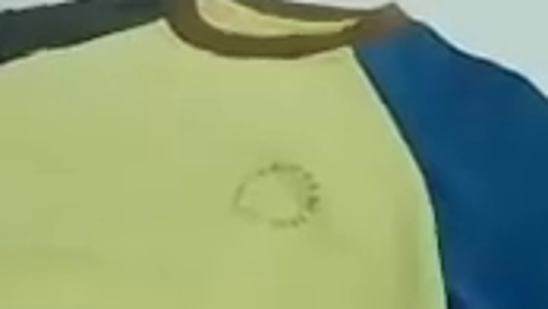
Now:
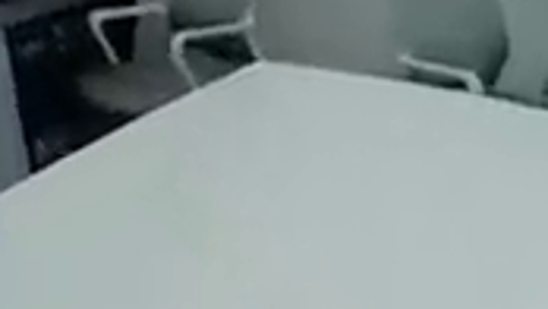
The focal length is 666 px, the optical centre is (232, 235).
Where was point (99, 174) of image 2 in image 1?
out of view
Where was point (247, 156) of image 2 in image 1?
out of view
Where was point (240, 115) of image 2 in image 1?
out of view
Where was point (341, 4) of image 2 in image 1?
out of view
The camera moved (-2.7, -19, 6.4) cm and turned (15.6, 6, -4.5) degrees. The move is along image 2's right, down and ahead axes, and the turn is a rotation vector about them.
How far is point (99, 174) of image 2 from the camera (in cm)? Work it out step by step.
Same point in image 1: out of view, so can't triangulate
Depth ≈ 72.5 cm
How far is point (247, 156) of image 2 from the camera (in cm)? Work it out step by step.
Same point in image 1: out of view, so can't triangulate
Depth ≈ 75.4 cm
